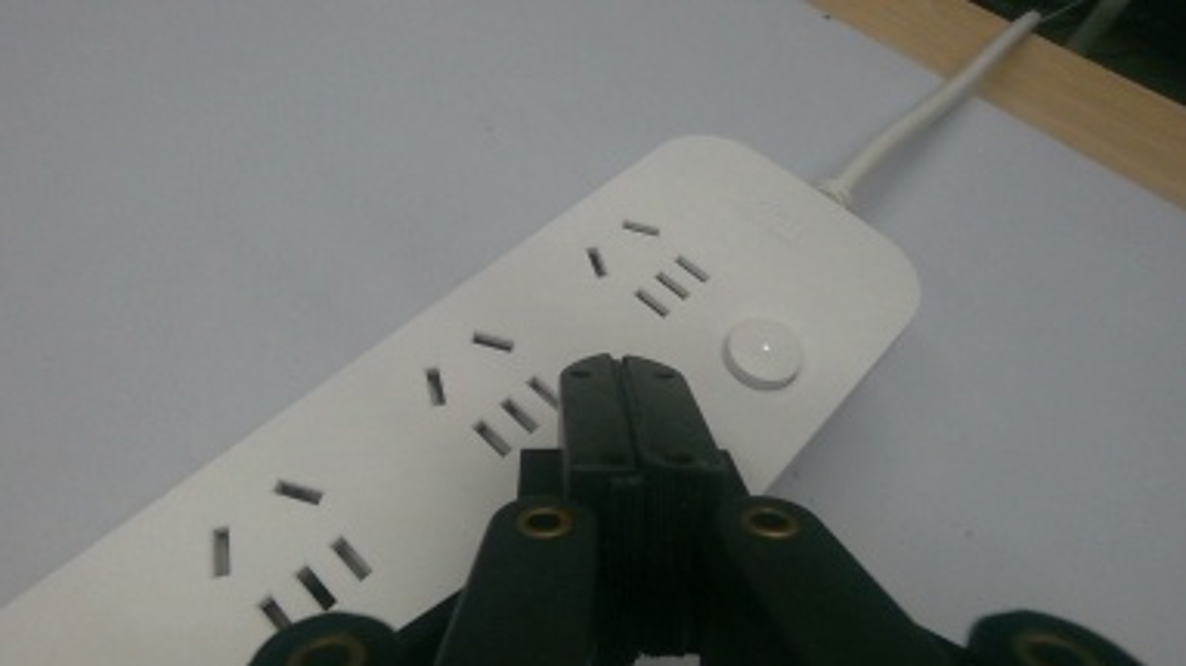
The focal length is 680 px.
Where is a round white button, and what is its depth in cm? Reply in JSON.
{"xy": [763, 351], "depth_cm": 12.6}
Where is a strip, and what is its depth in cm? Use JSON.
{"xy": [401, 466], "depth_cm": 11.0}
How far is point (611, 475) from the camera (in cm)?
7.7
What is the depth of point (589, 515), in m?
0.073
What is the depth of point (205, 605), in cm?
9.7
